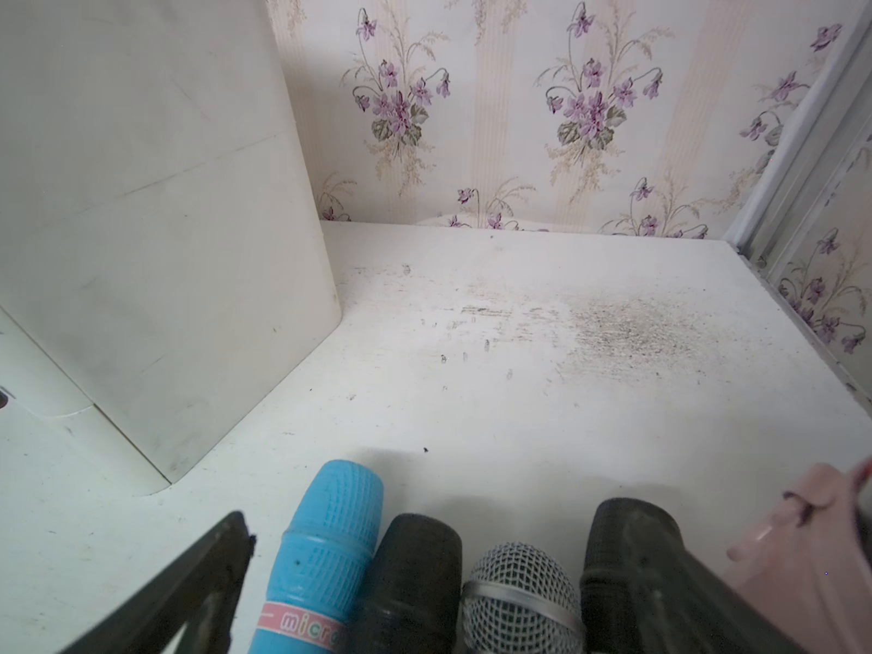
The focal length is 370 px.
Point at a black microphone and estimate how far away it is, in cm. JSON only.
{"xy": [414, 565], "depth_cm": 16.0}
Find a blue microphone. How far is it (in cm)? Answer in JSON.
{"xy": [325, 544], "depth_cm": 16.5}
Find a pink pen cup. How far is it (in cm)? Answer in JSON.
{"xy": [821, 544], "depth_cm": 10.3}
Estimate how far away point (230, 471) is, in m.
0.236
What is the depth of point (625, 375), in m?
0.282
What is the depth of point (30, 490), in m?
0.231
